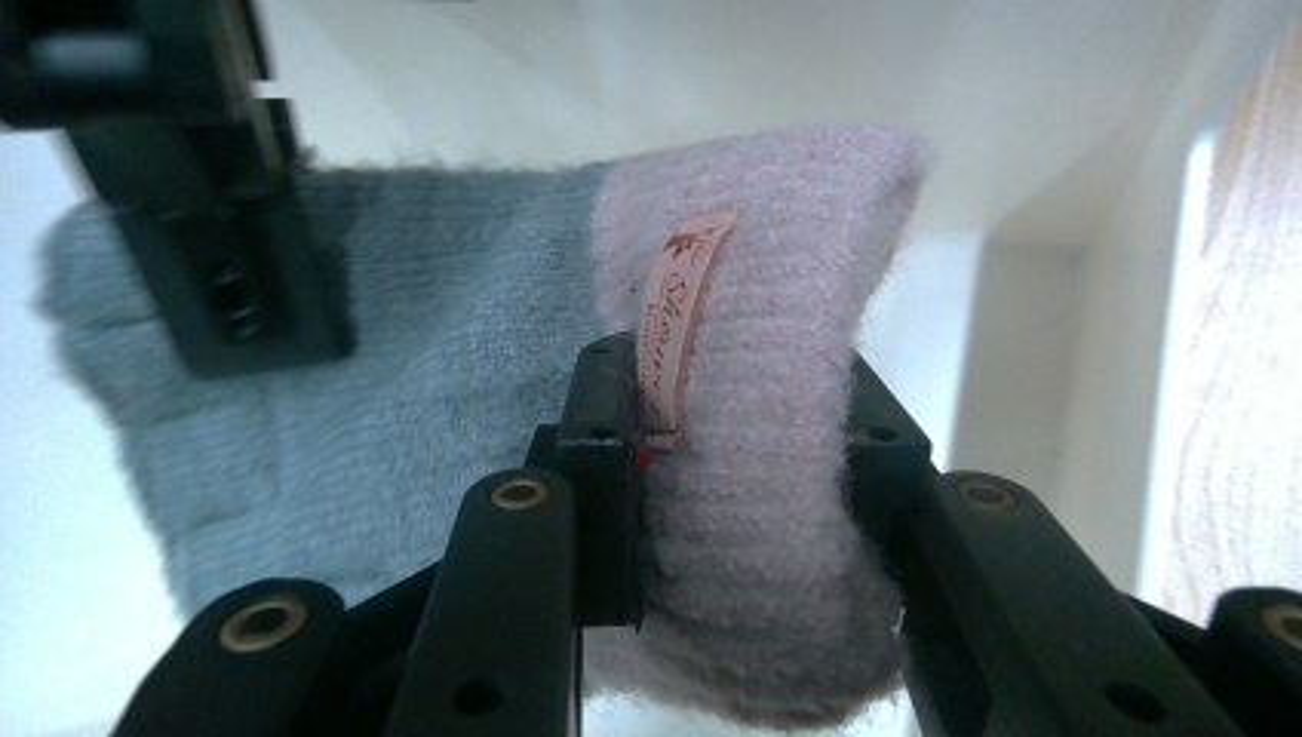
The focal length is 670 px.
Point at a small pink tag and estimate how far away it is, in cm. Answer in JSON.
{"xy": [686, 314], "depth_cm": 9.0}
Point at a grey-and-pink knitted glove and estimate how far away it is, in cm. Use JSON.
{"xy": [508, 400], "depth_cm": 10.0}
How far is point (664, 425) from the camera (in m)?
0.09
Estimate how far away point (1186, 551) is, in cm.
17.0
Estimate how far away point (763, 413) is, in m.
0.08
